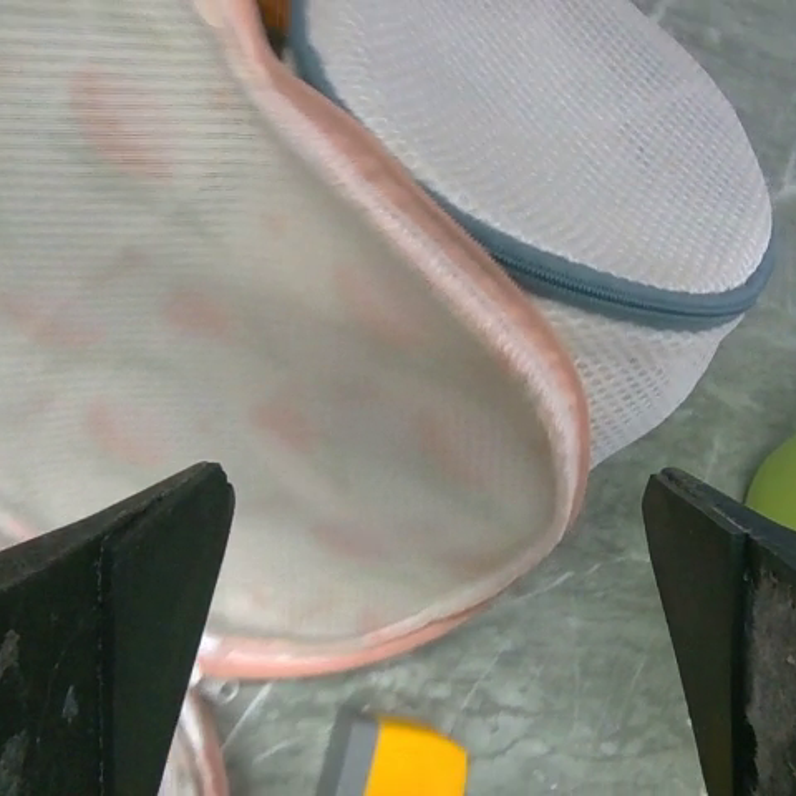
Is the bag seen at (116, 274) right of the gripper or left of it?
left
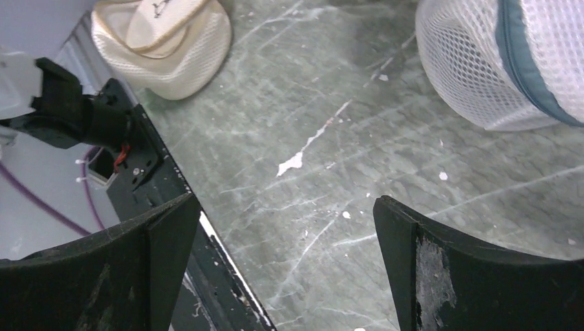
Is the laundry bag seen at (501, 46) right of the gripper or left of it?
right
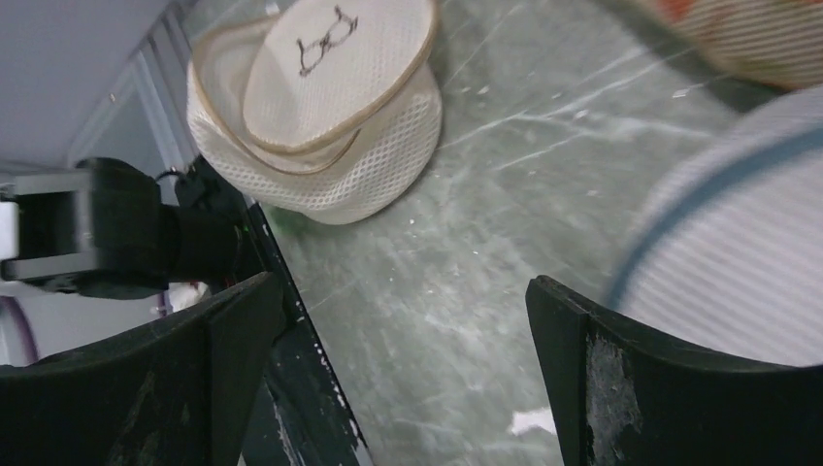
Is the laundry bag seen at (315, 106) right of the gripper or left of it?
left
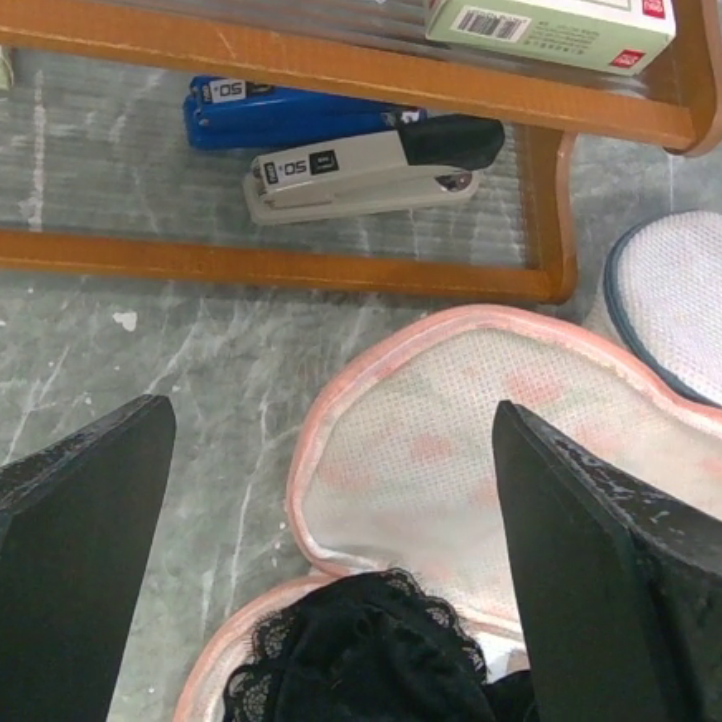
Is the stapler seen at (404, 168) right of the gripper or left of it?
right
